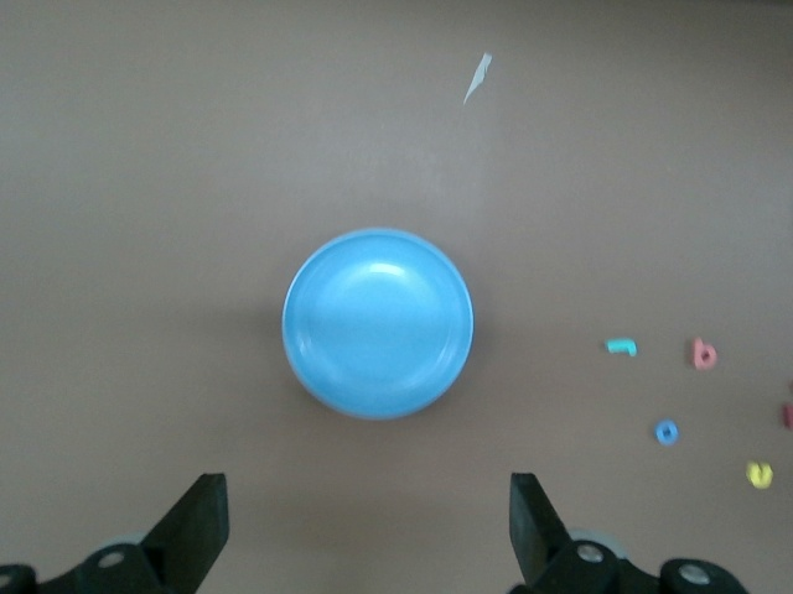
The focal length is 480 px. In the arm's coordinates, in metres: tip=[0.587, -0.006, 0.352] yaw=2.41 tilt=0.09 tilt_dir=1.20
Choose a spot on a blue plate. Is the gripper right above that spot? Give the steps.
Blue plate: pixel (378, 322)
Spot straight below the gripper: (380, 303)
Offset right in the image ≈ -0.002 m
Offset up in the image ≈ -0.020 m
Image right, in the arm's axes = (cos(yaw), sin(yaw)) = (cos(2.41), sin(2.41)) = (-0.744, 0.668)
Image up, in the arm's axes = (-sin(yaw), cos(yaw)) = (-0.668, -0.744)
Move = offset right × image right + offset up × image up = -0.002 × (-0.744, 0.668) + (-0.020) × (-0.668, -0.744) = (0.015, 0.014) m
Goal = tip + move = (0.587, -0.006) + (0.015, 0.014) = (0.602, 0.008) m
Length of the move = √(0.015² + 0.014²) = 0.021 m
Lined up (within 0.02 m)? 0.021 ≥ 0.02, so no
